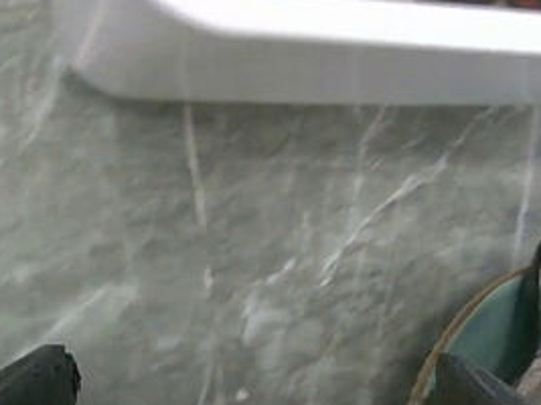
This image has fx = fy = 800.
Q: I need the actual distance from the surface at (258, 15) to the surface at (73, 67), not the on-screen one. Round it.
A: about 15 centimetres
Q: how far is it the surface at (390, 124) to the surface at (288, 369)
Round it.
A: about 14 centimetres
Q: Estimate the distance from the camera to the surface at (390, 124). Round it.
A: about 42 centimetres
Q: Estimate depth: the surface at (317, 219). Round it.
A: about 39 centimetres
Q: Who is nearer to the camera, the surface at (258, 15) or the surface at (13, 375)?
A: the surface at (13, 375)
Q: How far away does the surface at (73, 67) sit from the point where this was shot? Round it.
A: about 33 centimetres
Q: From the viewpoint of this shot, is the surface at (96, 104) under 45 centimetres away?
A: yes
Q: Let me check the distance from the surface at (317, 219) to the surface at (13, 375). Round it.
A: about 28 centimetres
